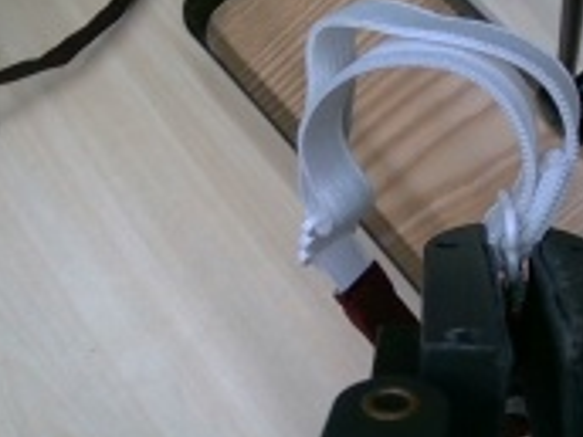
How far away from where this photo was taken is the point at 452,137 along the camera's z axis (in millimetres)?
314

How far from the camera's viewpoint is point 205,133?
356mm

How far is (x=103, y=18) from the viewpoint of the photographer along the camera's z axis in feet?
1.221

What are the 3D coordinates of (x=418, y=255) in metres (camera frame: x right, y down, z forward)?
(0.054, 0.016, 0.307)

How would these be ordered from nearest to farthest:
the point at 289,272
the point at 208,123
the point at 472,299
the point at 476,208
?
the point at 472,299
the point at 476,208
the point at 289,272
the point at 208,123

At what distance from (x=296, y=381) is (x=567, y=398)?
0.254 metres

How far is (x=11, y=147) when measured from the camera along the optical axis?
38.1 centimetres

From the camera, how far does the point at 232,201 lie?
34.5 centimetres

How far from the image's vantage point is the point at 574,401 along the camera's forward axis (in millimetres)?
70

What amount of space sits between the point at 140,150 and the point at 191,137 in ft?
0.081

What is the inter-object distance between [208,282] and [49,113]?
0.387ft

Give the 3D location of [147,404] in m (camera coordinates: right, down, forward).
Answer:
(-0.060, 0.081, 0.333)

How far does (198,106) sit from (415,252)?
12.7 centimetres

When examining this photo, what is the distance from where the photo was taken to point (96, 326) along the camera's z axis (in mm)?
348

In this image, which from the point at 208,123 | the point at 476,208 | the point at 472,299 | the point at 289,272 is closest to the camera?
the point at 472,299

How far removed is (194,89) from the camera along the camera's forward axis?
1.190ft

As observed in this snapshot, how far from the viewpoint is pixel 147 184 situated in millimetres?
358

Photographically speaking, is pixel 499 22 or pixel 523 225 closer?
pixel 523 225

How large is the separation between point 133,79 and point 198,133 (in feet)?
0.145

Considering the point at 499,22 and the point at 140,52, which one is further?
the point at 140,52

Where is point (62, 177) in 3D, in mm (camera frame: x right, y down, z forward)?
(-104, -19, 370)

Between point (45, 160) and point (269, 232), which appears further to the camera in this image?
point (45, 160)

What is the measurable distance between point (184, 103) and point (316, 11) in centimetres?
7.6
